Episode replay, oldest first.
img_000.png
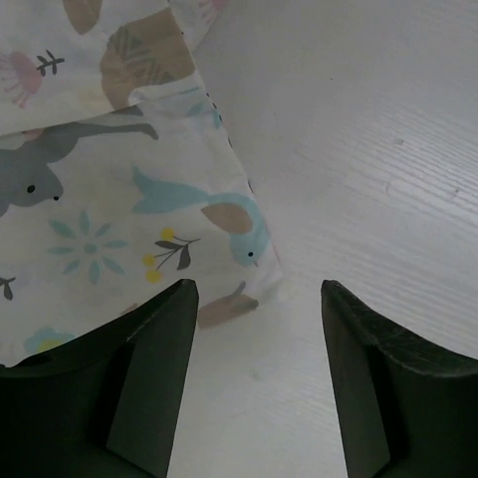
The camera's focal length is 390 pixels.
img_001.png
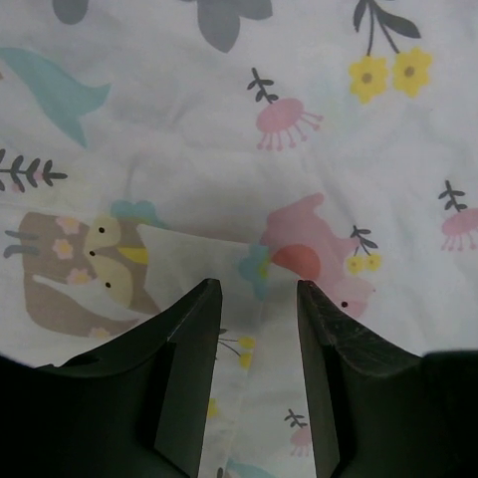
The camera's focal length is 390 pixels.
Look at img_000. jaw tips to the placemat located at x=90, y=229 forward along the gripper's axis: 56 millimetres
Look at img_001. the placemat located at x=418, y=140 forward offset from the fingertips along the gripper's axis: 34 millimetres
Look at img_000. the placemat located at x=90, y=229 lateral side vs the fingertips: Left
